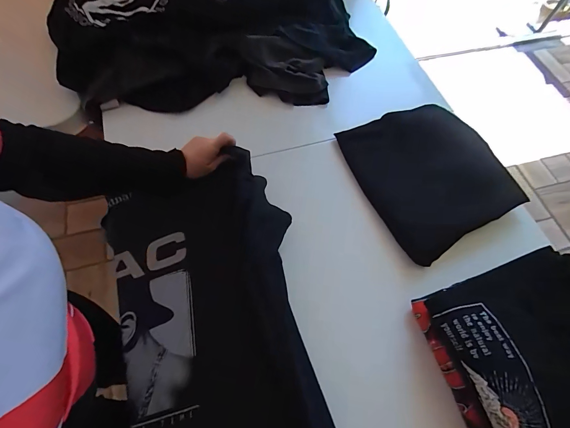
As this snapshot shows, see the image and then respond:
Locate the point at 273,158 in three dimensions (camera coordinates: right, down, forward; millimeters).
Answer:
(-23, -112, 636)

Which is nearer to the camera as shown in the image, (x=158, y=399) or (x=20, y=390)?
(x=20, y=390)

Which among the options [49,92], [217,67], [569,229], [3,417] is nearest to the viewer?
[3,417]

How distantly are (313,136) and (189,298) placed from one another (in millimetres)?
403

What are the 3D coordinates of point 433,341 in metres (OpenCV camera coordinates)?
(0.224, 0.192, 0.473)

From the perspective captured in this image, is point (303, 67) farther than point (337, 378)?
Yes

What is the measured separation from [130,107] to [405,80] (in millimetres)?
671

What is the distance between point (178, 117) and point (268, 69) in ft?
0.730

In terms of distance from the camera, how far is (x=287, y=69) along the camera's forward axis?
691 mm

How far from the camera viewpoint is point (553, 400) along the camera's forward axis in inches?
16.07

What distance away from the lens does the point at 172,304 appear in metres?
0.486

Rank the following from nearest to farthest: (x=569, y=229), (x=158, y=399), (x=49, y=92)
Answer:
(x=158, y=399) → (x=49, y=92) → (x=569, y=229)

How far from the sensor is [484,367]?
15.80 inches

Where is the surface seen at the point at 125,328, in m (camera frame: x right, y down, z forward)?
(-0.242, 0.173, 0.476)

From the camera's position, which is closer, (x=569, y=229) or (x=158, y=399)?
(x=158, y=399)

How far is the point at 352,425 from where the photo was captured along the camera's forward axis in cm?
47.7

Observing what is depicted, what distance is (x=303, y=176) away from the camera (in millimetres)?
607

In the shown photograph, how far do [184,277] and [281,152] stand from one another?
31.2cm

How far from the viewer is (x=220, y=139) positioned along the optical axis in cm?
51.7

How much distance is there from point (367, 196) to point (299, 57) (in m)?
0.370

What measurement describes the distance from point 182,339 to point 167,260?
0.127 meters

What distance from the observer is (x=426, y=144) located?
594mm

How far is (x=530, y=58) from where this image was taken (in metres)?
2.002
